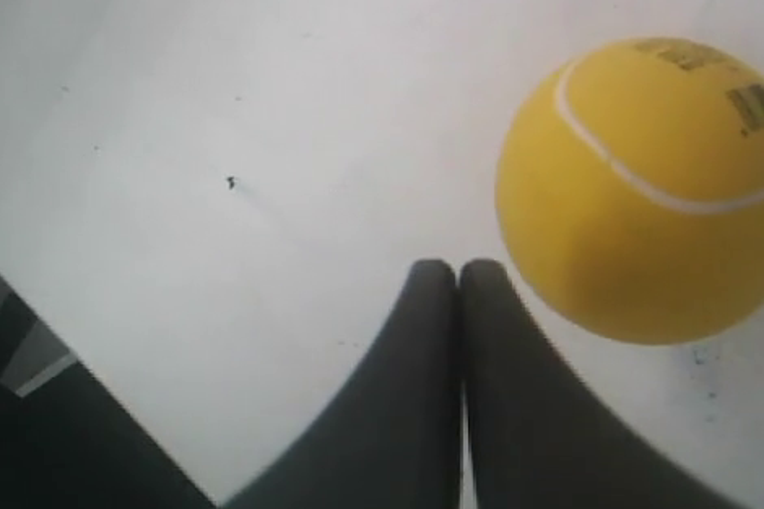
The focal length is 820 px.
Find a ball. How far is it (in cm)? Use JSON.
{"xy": [657, 178], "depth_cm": 14.0}
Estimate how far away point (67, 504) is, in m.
0.371
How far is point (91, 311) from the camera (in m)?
0.239
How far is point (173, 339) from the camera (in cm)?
22.8
